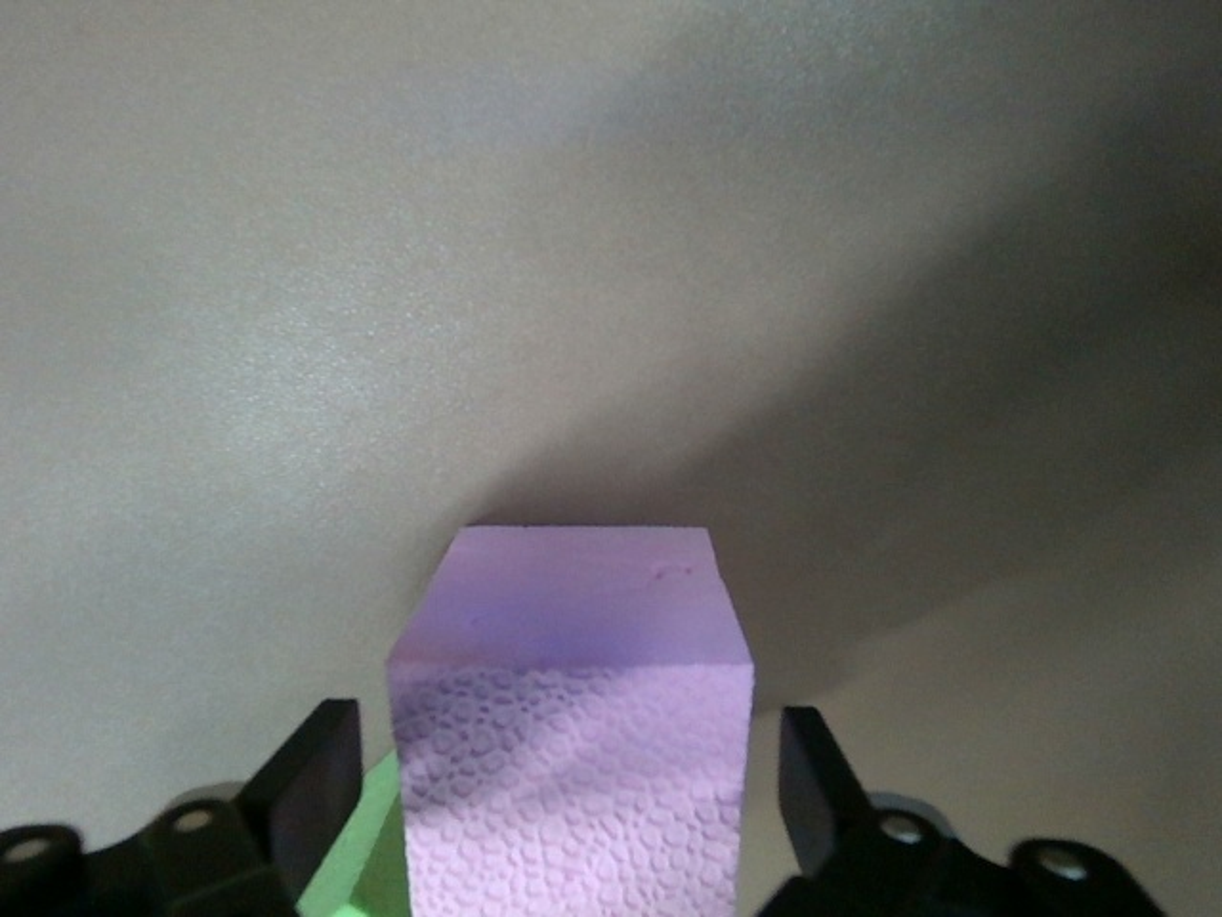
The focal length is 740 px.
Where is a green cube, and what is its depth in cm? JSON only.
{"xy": [363, 851], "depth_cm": 15.6}
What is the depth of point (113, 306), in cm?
16.7
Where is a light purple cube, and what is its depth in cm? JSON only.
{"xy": [569, 746], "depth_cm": 12.0}
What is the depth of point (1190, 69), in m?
0.149
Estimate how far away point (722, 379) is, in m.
0.169
